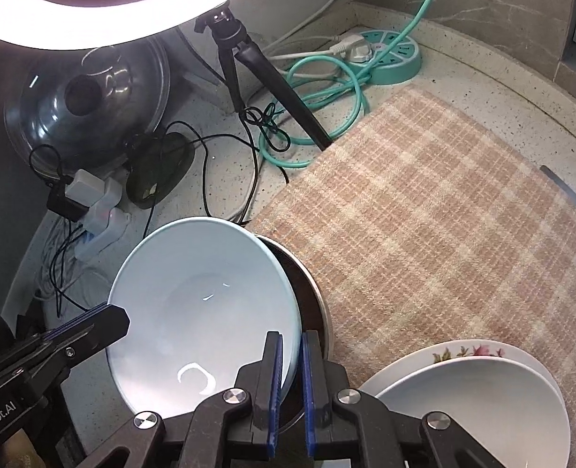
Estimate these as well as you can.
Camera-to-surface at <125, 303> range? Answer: 0.145 m
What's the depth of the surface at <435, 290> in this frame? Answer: 0.203 m
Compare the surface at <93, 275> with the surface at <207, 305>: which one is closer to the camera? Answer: the surface at <207, 305>
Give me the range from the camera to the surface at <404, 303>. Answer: 0.207 m
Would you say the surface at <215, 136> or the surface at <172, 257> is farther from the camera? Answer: the surface at <215, 136>
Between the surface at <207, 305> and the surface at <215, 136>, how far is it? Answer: 0.321 m
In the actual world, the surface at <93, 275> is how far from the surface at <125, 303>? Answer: 0.353 m
